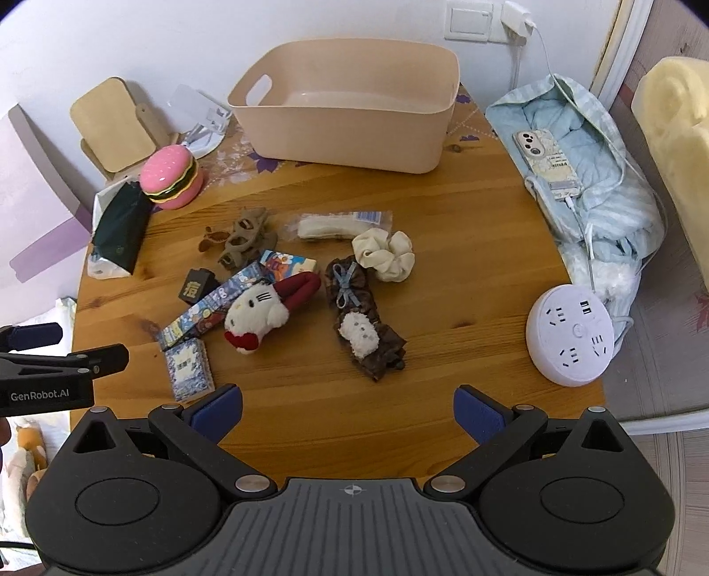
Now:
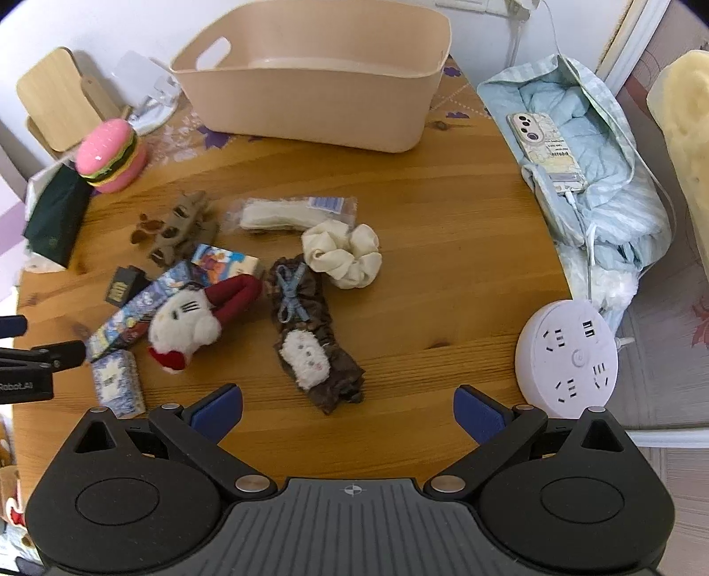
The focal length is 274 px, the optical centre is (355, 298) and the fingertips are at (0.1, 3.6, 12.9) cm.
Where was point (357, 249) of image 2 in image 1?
[396, 250]
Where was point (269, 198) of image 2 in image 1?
[320, 213]
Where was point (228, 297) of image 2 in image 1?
[293, 290]
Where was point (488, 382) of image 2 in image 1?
[503, 354]
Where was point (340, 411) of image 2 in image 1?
[386, 378]
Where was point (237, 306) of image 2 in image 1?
[301, 297]
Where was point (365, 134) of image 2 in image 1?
[395, 160]
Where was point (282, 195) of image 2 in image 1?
[330, 210]
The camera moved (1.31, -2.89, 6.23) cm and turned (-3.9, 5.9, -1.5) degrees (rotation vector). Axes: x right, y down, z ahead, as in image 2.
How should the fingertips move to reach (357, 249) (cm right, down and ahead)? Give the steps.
Match in image 1: (396, 250)
Lens distortion: small
Corrected for the turn = (396, 250) rotated by (3.9, -5.9, 1.5) degrees = (369, 232)
Parallax in y = 232 - 249 = -17 px
Pixels from centre = 232 - 298 = -66 px
Depth = (focal length · move down - pixels from centre · move ahead) / parallax = (274 · (-2.89) - (-66) · 6.23) / (-17) = (-791.86 - (-411.18)) / (-17) = -380.68 / (-17) = 22.4 cm
Right of the camera = (x - centre x) · depth / focal length = (357 - 355) · 22.4 / 274 = 0.2 cm
Down from the camera = (y - centre y) · depth / focal length = (249 - 298) · 22.4 / 274 = -4.0 cm
From the fingertips = (right, down, depth) - fingertips = (0.2, -4.0, 22.4) - (0.1, 3.6, 12.9) = (0.1, -7.6, 9.5) cm
Between the fingers? no
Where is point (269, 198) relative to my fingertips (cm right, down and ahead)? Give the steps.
Match in image 1: (320, 213)
Lens distortion: too large to triangulate
Depth ≈ 25.2 cm
Right of the camera ≈ -8.6 cm
Down from the camera ≈ -10.0 cm
From the fingertips = (right, down, depth) - fingertips = (-8.6, -10.0, 25.2) - (0.1, 3.6, 12.9) = (-8.7, -13.6, 12.3) cm
Between the fingers? no
